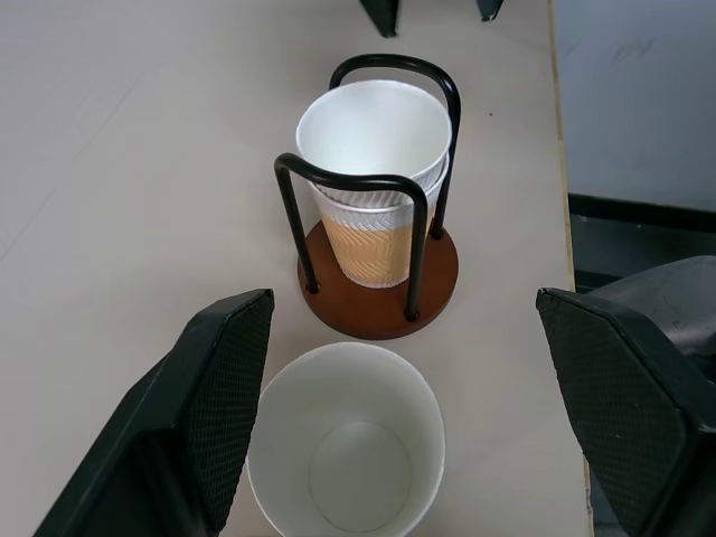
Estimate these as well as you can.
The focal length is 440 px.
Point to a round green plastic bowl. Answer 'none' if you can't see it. none
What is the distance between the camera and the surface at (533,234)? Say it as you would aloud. Thirty centimetres
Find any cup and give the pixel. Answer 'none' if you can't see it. (347,459)
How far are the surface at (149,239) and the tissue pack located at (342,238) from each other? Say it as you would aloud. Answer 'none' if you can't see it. none
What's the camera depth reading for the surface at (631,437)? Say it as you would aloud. Seven centimetres
